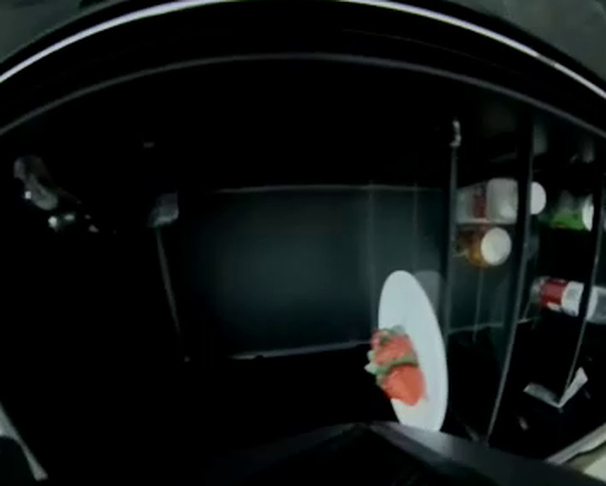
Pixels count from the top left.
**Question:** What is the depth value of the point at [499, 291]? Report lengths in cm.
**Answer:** 37

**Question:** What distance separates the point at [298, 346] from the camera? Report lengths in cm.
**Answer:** 41

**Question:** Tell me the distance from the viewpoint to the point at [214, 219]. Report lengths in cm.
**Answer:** 41

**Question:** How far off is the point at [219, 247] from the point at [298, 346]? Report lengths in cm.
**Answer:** 20

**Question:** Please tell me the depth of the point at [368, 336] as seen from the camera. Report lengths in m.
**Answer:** 0.40

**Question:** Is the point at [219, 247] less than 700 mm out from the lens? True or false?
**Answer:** True

